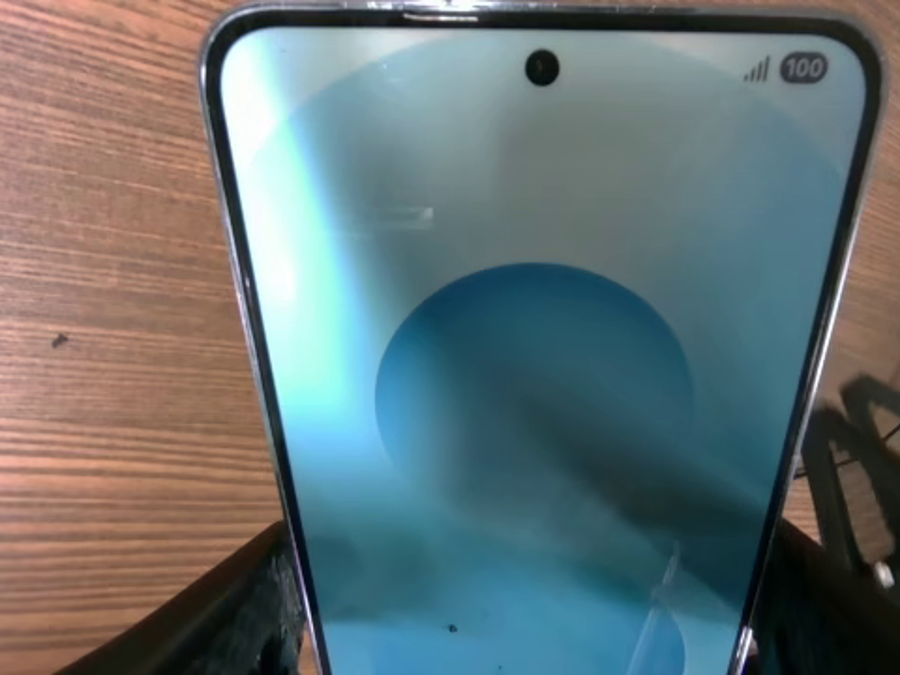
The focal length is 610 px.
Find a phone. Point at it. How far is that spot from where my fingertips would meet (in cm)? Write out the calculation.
Where the fingertips would meet: at (524, 553), depth ≈ 9.5 cm
Phone: at (542, 188), depth ≈ 6.7 cm
Forward = object depth − fingertip depth = 6.7 − 9.5 = -2.8 cm
Right of the fingertips ≈ 0.2 cm
Down from the fingertips ≈ -5.0 cm
Straight-line distance = √(forward² + right² + down²) = √((-2.8)² + 0.2² + (-5.0)²) = 5.7 cm
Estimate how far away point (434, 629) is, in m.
0.09
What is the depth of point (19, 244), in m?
0.17
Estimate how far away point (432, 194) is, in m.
0.07
